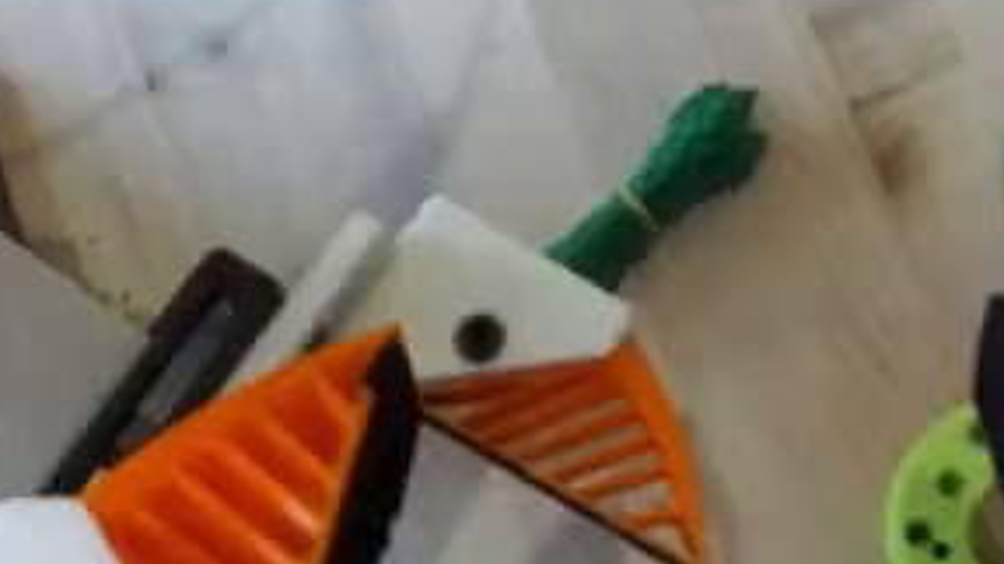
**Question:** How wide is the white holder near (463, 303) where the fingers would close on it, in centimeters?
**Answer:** 4.1 centimeters.

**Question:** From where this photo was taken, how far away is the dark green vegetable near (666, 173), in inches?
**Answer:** 16.8 inches.

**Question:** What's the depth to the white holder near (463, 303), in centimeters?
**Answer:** 26.7 centimeters.

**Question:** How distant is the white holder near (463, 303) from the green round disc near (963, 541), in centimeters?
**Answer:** 20.5 centimeters.

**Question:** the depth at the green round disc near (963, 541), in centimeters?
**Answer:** 40.3 centimeters.

